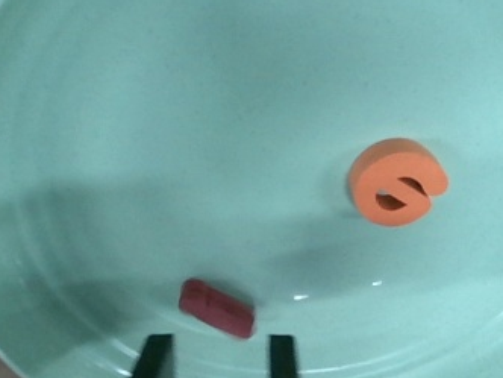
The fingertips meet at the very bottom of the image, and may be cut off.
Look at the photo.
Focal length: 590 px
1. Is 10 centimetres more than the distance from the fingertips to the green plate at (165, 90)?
yes
